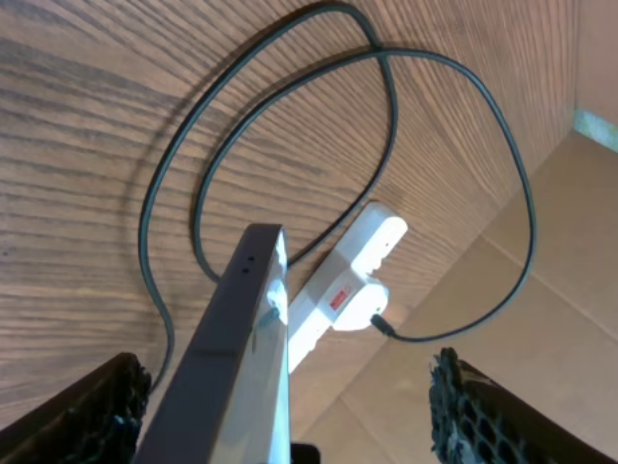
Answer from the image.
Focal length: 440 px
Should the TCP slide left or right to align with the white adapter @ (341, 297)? Right
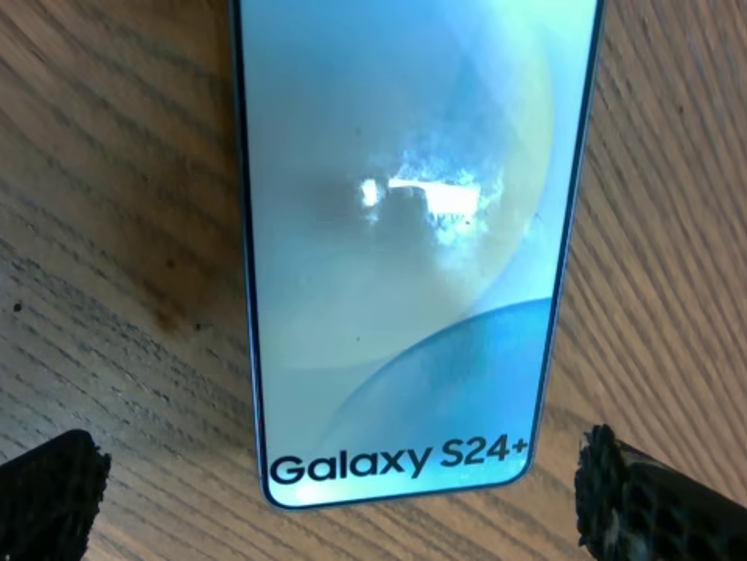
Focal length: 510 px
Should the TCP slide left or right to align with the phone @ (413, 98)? Right
